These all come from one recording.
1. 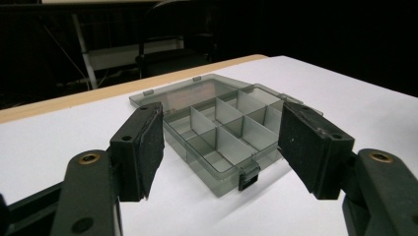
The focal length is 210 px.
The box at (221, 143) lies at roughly 27.8 cm from the camera.
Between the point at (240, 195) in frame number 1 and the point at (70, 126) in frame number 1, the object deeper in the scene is the point at (70, 126) in frame number 1.
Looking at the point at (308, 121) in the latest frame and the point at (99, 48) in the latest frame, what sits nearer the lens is the point at (308, 121) in the latest frame.
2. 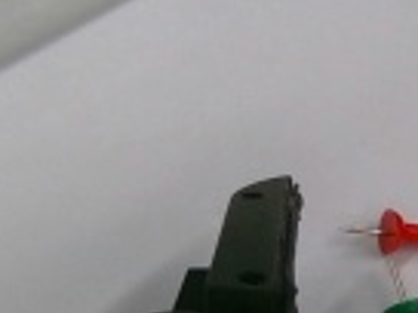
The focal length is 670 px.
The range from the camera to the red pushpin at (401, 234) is 13.1 cm.
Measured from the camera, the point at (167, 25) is 16.7 cm away.
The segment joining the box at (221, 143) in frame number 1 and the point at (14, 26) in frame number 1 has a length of 164.8 cm.
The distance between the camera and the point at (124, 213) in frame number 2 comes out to 13.5 cm.
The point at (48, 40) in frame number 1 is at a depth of 145.1 cm.
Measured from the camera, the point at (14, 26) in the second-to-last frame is 127.1 cm away.
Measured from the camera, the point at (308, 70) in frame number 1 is 57.6 cm away.
